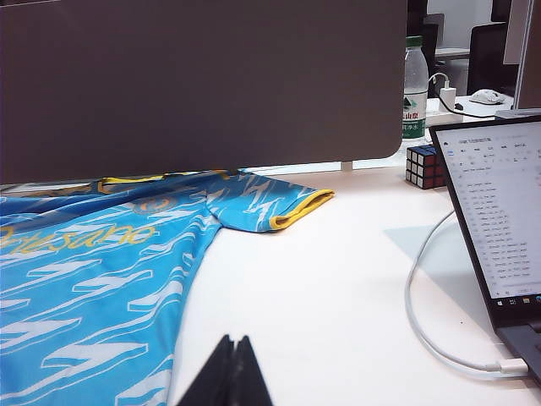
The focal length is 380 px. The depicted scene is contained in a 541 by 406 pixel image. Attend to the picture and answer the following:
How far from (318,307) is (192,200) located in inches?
14.51

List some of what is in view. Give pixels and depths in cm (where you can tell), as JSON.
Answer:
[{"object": "laptop", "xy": [499, 220], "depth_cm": 36.1}, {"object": "water bottle", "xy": [414, 89]}, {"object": "white cable", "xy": [409, 303]}]

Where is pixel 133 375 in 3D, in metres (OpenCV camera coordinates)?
(-0.120, 0.147, 0.328)

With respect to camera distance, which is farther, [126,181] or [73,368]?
[126,181]

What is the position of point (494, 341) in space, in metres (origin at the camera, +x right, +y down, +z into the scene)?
(0.188, 0.120, 0.331)

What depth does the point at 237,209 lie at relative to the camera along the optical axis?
0.635 meters

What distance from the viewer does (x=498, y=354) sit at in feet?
1.041

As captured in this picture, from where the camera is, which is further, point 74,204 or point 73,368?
point 74,204

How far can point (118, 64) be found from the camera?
676 millimetres

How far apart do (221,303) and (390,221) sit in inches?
10.95

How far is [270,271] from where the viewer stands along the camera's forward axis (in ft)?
1.512

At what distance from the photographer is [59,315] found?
41.0 centimetres

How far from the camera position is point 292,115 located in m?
0.706

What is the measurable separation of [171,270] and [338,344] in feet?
0.751

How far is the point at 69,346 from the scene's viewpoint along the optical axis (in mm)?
364

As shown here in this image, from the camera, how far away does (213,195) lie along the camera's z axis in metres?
0.705

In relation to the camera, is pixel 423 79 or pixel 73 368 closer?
pixel 73 368

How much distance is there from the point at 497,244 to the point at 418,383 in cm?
14.8
